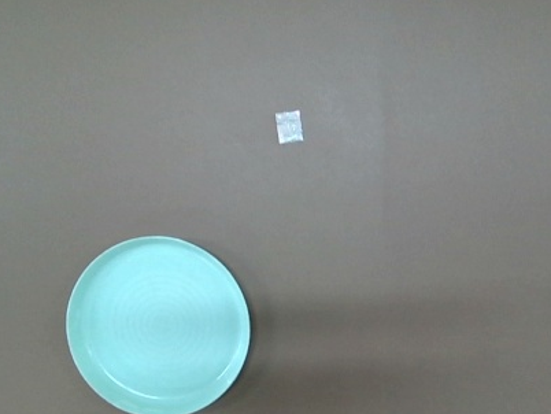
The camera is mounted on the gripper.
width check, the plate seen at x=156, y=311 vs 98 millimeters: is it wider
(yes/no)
Yes.
